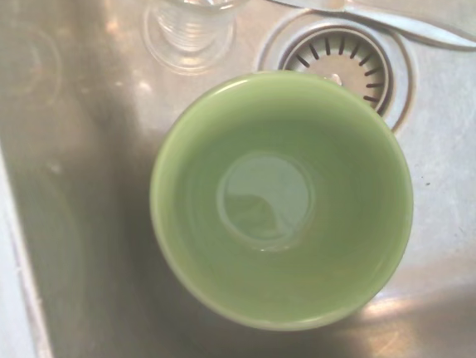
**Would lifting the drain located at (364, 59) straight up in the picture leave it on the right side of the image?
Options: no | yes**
yes

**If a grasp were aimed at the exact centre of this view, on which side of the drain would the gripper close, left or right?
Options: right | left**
left

